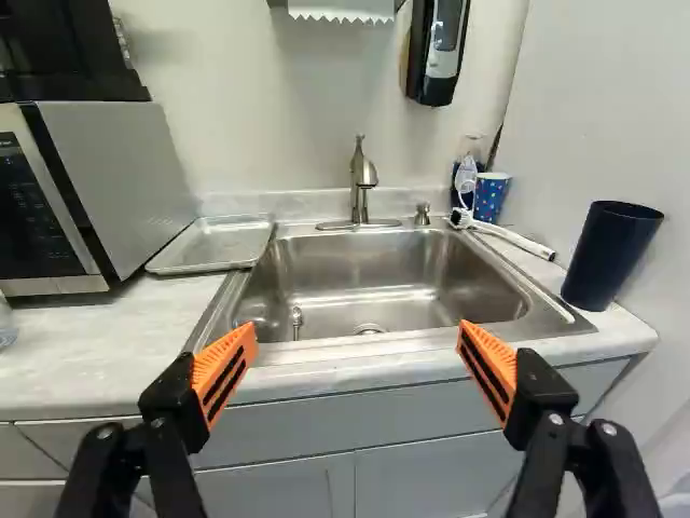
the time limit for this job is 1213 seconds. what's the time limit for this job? 1213 seconds
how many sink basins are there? there is one sink basin.
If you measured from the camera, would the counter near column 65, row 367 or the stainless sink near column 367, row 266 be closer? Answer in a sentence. The nearer one is the counter.
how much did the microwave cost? can't tell from the photo
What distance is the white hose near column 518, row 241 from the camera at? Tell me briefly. 639 millimeters or so.
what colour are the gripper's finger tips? orange
